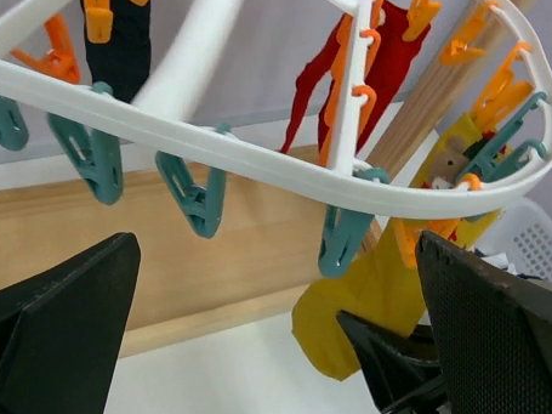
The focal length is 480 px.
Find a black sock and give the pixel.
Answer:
(123, 47)

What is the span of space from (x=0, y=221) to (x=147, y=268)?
20.4 centimetres

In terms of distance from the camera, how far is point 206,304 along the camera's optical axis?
0.64 meters

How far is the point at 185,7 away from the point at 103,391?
0.57 metres

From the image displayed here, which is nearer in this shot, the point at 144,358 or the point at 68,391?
the point at 68,391

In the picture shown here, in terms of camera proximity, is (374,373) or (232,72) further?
(232,72)

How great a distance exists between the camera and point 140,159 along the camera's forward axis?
29.20 inches

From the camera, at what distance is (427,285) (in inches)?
5.49

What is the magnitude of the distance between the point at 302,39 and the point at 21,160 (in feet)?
1.53

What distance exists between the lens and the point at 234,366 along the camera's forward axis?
0.61 metres

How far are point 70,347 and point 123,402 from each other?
20.12 inches

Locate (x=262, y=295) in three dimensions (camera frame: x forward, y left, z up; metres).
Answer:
(0.615, 0.017, -0.113)

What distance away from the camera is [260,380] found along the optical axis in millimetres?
608

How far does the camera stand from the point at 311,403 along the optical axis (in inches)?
23.97

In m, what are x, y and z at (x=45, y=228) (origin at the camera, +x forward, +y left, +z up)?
(0.635, 0.311, -0.029)

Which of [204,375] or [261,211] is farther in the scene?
[261,211]

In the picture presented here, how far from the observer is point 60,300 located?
9.9 cm

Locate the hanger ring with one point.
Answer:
(239, 152)

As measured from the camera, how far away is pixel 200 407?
57.6cm
